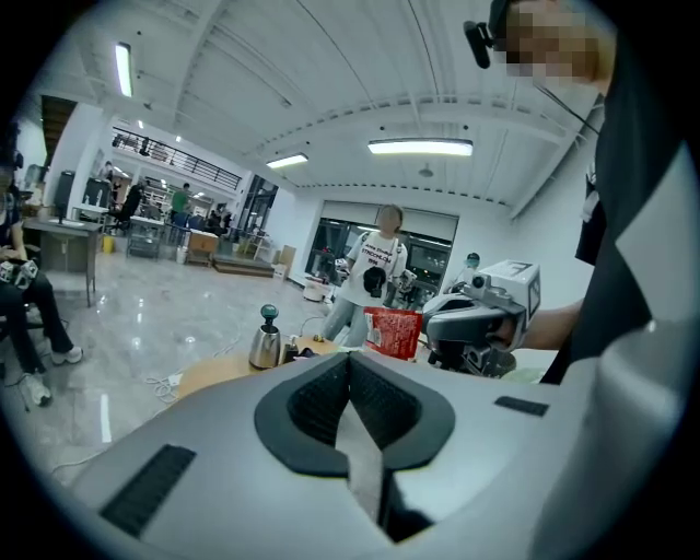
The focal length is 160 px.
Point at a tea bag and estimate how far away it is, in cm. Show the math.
Location: (392, 330)
Endpoints: (368, 330), (418, 336)
Span in pixels = sqrt((418 - 368)**2 + (336 - 330)**2) = 50 px
Actual span ~ 5.5 cm
Depth = focal length * actual span / span in pixels = 160 * 5.5 / 50 = 17.6 cm
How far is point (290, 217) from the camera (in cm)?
484.4
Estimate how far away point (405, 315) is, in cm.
16.1
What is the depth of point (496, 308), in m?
0.156
